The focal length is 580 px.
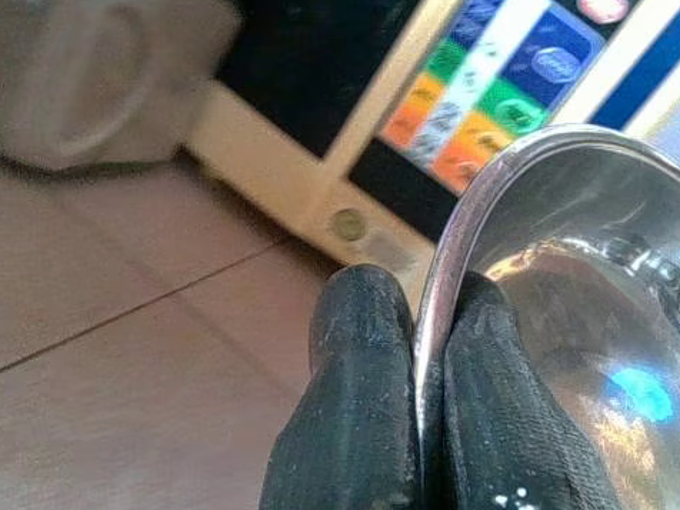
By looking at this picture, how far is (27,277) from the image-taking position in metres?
0.228

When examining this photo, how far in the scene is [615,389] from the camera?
0.161 meters

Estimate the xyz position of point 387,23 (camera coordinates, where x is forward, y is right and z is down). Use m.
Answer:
(0.299, 0.025, -0.119)

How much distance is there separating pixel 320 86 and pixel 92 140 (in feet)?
0.392

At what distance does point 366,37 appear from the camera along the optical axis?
0.304 m

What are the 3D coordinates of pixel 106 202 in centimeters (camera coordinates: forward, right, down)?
(29.8, -11.8, -2.7)

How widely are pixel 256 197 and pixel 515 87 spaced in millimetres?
158

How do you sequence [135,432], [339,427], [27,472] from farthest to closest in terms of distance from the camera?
[135,432]
[27,472]
[339,427]

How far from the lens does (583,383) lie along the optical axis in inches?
6.10

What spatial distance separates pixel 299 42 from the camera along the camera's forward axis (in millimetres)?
315

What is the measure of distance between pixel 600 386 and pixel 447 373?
109mm

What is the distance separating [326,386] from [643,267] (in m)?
0.141

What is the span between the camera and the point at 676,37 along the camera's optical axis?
0.266 m

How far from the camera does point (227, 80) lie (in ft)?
1.092

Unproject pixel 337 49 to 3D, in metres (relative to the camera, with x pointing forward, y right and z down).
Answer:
(0.310, -0.001, -0.109)

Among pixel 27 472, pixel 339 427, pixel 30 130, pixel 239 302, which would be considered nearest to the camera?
pixel 339 427

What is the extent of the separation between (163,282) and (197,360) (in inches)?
1.94

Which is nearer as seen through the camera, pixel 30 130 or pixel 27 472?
pixel 27 472

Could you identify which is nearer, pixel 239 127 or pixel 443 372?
pixel 443 372

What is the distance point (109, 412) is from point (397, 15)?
0.229 meters

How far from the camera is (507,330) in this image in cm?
7.4

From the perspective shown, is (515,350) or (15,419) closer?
(515,350)

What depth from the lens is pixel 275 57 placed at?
1.053 feet
